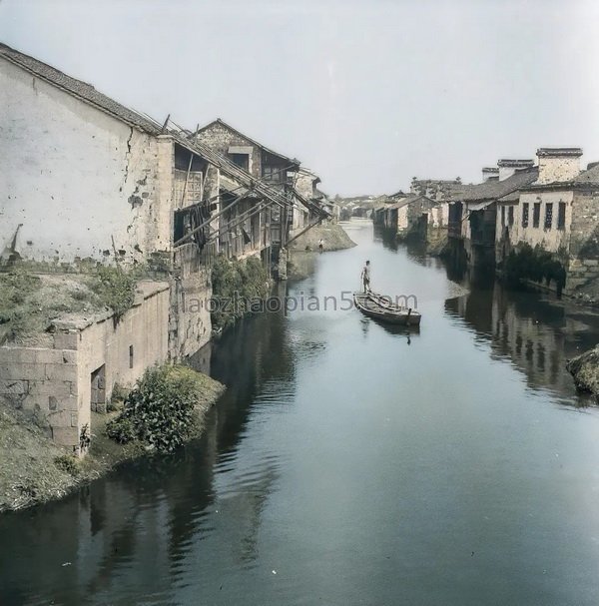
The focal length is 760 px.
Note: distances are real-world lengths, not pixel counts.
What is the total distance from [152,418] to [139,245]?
18.8ft

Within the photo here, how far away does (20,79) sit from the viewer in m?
18.4

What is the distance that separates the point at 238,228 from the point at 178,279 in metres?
13.5

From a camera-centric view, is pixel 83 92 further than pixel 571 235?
No

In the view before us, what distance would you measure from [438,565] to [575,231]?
96.1ft

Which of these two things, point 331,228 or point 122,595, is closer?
point 122,595

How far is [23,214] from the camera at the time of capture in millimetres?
19062

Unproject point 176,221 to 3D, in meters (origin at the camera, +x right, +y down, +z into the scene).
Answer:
(-4.23, -2.81, 25.89)

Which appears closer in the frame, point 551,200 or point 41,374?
point 41,374

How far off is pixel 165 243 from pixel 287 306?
15.6 metres

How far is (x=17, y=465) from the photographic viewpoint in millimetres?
12789

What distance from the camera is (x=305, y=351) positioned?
85.5 feet

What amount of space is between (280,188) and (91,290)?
2808 cm

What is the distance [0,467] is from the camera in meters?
12.6

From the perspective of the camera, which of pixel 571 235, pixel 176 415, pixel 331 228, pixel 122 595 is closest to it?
pixel 122 595

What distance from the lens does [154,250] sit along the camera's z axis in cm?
1992

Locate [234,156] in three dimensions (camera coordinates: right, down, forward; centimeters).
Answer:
(-379, -852, 4381)

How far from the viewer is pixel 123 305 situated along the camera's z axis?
16.3m

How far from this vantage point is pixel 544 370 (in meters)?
23.8

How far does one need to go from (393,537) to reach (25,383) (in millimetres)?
7026

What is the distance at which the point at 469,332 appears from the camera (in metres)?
30.3

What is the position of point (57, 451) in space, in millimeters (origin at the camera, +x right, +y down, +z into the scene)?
(-4336, 2664, 13523)

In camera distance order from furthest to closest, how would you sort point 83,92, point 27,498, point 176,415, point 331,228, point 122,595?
point 331,228 → point 83,92 → point 176,415 → point 27,498 → point 122,595
